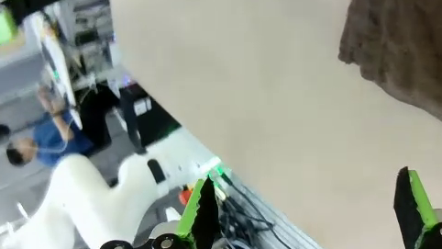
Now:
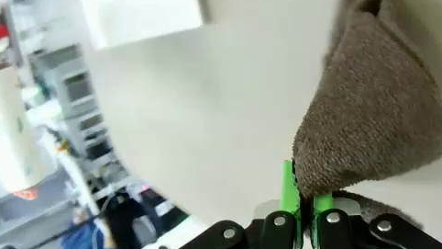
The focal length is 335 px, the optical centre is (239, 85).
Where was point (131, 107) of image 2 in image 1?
[152, 11]
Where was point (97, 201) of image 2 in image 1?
[76, 91]
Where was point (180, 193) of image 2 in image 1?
[184, 109]
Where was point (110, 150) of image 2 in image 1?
[98, 38]
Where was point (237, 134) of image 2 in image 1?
[279, 73]
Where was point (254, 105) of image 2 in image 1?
[311, 51]
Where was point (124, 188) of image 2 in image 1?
[105, 81]
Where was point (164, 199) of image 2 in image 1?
[144, 97]
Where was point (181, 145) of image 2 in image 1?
[203, 64]
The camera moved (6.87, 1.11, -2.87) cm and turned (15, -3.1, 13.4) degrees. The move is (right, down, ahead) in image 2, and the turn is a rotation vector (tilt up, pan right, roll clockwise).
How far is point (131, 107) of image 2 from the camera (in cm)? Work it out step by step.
Same point in image 1: (152, 11)
Lens distortion: small
Without the rotation = (152, 11) rotated by (-15, 3.1, -13.4) degrees = (168, 119)
Parallax in x = 168 - 131 = 37 px
Pixels from centre = 168 - 239 = -71 px
Depth = (focal length * move right - pixels from centre * move ahead) / parallax = (335 * 6.87 - (-71) * (-2.87)) / 37 = (2301.45 - 203.77) / 37 = 2097.68 / 37 = 56.7 cm
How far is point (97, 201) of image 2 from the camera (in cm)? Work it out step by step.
Same point in image 1: (76, 91)
Lens distortion: too large to triangulate
Depth by eye ≈ 199.9 cm
